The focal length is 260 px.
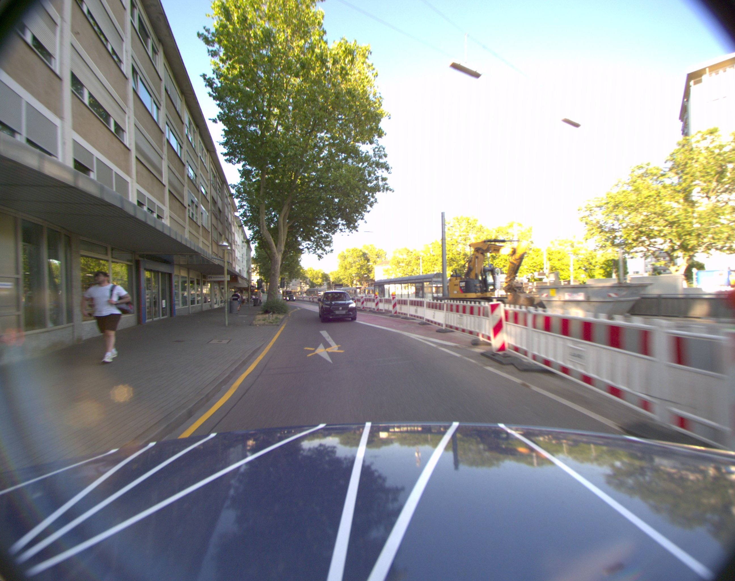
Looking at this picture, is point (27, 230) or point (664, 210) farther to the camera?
point (664, 210)

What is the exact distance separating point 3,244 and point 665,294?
19.8m

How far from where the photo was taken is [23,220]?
5.26 meters

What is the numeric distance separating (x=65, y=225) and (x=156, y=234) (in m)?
1.59

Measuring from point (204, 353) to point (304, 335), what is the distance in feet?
12.2

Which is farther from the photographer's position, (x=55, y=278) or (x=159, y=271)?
(x=159, y=271)

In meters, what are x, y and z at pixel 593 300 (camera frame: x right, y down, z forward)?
(9.30, 0.29, 10.68)

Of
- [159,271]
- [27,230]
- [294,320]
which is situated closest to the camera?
[27,230]

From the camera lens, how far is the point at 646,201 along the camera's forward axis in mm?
30129

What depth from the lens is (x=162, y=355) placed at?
6.73 metres

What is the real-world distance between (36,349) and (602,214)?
145ft

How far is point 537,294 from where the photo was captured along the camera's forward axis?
12721 mm

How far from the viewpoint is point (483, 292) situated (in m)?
16.4

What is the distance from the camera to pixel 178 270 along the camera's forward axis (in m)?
15.7

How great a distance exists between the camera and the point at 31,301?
5.74 meters

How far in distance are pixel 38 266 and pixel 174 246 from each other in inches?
125

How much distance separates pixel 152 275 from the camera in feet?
43.4

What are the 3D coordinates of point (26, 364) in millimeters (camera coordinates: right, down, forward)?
(-7176, 1486, 5411)

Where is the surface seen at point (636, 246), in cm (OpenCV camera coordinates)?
(3314, -575, 3197)

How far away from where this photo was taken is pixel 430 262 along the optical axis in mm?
75523

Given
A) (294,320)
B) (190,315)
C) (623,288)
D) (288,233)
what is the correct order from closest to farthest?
(623,288) → (294,320) → (190,315) → (288,233)

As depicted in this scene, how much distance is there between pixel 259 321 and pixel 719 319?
63.9 feet

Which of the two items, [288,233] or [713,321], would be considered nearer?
[713,321]
